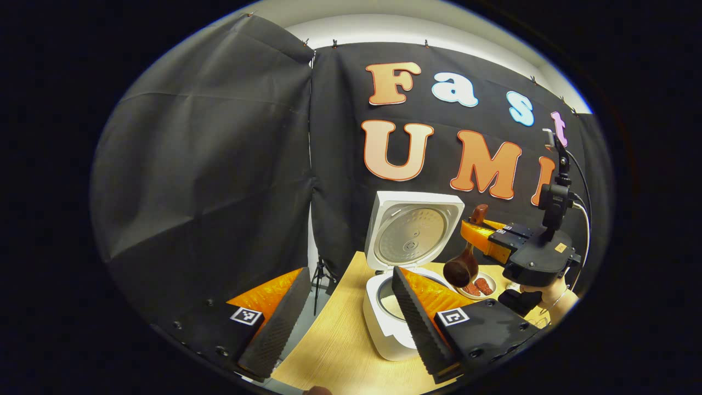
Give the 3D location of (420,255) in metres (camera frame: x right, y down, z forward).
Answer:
(0.205, 0.187, 0.457)

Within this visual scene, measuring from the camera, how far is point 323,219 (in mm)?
1004

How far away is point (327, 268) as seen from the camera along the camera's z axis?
114.5 centimetres

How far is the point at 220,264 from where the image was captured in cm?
43.2

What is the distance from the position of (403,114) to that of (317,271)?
1250 mm

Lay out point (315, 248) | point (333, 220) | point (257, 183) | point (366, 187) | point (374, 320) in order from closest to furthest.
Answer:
point (374, 320)
point (257, 183)
point (366, 187)
point (333, 220)
point (315, 248)

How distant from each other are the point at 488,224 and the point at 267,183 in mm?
712

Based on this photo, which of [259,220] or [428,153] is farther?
[428,153]

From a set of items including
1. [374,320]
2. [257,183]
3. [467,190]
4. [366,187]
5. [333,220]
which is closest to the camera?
[374,320]

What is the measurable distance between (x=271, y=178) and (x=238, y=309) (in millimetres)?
673

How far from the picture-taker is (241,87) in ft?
1.334

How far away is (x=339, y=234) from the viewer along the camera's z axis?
1033 millimetres

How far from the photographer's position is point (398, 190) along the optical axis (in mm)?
830

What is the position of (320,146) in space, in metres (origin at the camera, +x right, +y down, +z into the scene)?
(-0.163, -0.320, 0.891)

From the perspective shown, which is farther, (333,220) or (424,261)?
(333,220)

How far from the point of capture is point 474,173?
2.156 ft

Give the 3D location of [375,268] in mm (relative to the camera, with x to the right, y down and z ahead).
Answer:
(72, 223, 455)

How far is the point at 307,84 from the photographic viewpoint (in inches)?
30.15

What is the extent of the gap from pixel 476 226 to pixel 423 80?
2.758 feet

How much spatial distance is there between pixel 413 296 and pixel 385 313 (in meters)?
0.315

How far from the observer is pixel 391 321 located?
285mm

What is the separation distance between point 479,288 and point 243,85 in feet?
4.135
